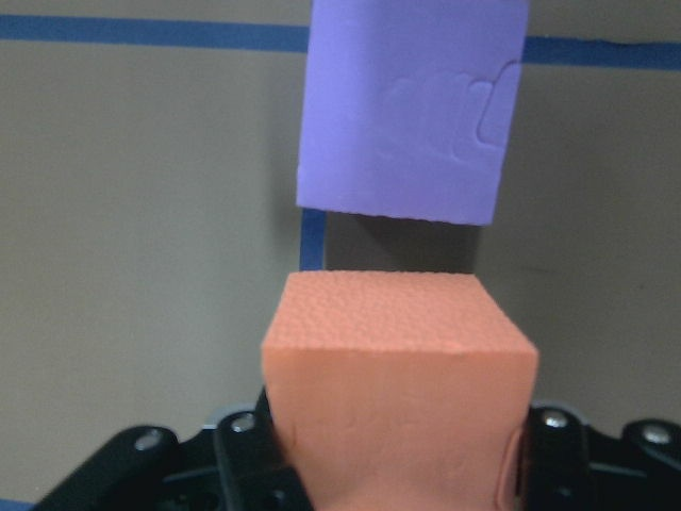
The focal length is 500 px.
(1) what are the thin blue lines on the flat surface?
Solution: strips of blue tape
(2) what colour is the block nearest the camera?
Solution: it's orange.
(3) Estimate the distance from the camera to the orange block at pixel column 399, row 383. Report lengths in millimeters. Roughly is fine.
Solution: 103 mm.
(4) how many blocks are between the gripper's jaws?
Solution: there's one block between the jaws.
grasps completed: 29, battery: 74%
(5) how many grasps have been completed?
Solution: 29 grasps have been completed.
